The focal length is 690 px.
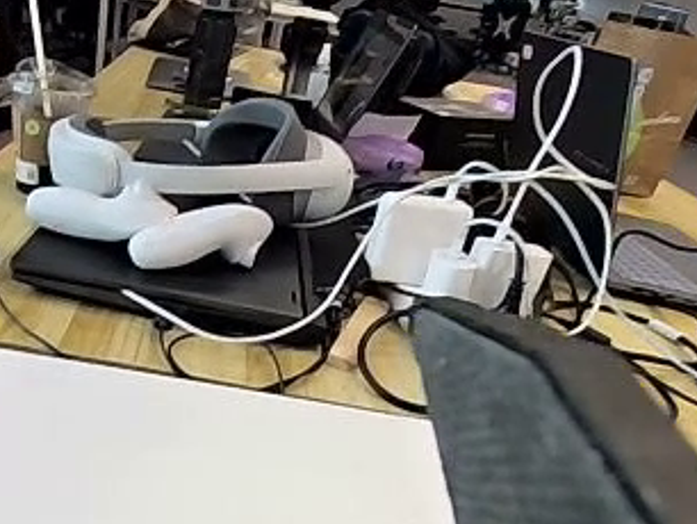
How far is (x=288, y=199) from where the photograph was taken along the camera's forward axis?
66.3 centimetres

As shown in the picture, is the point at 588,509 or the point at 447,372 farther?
the point at 447,372

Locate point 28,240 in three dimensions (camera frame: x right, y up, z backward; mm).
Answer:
(-268, 20, -544)

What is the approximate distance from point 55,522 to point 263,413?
161 millimetres

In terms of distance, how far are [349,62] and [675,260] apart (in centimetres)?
53.8

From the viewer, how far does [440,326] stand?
9.0cm

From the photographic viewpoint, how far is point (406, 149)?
3.536ft

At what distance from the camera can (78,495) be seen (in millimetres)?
329

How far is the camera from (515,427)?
0.074 metres

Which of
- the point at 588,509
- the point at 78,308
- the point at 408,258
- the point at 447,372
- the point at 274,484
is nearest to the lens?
the point at 588,509

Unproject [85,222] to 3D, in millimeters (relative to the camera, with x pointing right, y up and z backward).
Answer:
(-218, 35, -549)

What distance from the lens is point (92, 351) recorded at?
465 mm

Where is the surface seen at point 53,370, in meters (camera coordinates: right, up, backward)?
(-0.190, -0.070, -0.418)

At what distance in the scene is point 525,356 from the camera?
74mm

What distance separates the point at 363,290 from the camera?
66.7cm

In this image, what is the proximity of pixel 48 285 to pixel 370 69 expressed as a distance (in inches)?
25.98

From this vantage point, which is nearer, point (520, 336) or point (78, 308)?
point (520, 336)

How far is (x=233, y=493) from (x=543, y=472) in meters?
0.325

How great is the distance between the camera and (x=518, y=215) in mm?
686

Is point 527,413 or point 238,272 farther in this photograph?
point 238,272

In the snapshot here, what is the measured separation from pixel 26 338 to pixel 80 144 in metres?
0.203

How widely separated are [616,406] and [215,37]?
4.226ft

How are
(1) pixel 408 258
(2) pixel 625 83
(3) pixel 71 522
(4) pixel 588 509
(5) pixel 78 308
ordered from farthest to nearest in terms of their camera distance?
(2) pixel 625 83 > (1) pixel 408 258 > (5) pixel 78 308 > (3) pixel 71 522 > (4) pixel 588 509
